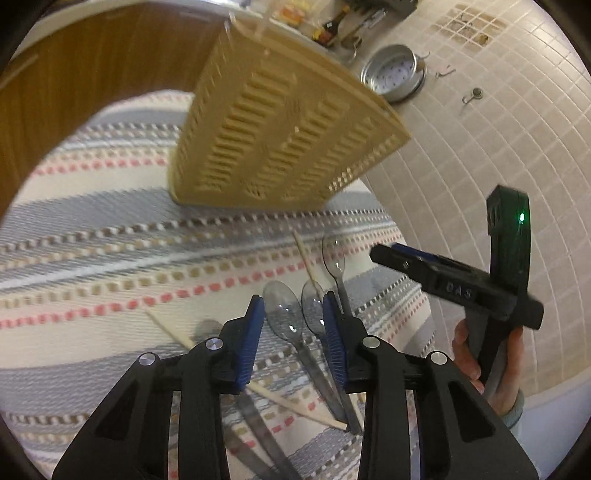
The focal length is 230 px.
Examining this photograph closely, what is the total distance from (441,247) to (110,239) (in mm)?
642

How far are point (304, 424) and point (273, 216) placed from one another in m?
0.20

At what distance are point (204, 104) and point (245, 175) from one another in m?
0.07

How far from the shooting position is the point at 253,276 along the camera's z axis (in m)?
0.19

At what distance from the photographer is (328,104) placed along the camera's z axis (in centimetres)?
12.2

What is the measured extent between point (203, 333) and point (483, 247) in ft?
1.90

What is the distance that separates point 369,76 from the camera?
696 millimetres

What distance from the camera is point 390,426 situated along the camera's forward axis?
0.135ft

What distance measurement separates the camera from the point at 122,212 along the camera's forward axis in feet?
0.46

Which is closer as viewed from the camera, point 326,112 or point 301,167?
point 326,112

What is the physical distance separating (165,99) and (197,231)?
19.8cm

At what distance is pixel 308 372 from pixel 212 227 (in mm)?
152

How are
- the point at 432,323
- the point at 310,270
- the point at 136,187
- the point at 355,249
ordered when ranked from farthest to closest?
the point at 432,323
the point at 355,249
the point at 310,270
the point at 136,187

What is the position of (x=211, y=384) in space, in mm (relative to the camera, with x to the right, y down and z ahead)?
(-27, 46, 60)

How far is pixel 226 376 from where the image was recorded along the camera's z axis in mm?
65

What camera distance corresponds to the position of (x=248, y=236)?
20.5 cm

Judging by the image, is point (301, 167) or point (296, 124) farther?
point (301, 167)

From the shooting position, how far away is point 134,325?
4.58 inches

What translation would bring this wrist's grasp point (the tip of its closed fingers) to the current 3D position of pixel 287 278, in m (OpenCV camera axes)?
(-0.008, -0.003, 0.080)

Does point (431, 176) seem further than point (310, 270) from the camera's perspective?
Yes

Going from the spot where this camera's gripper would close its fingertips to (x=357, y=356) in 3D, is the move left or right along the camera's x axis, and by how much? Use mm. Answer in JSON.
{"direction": "right", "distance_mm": 23}

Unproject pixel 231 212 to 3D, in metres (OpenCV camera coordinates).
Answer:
(-0.060, -0.030, 0.205)

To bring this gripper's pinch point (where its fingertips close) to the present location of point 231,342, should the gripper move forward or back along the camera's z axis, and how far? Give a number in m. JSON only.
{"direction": "back", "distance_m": 0.048}

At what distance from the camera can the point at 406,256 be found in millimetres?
178

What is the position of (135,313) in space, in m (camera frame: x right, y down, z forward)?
(-0.108, 0.047, 0.121)

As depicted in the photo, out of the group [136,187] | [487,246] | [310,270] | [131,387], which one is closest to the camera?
[131,387]

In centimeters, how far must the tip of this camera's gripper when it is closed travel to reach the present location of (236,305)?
6.2
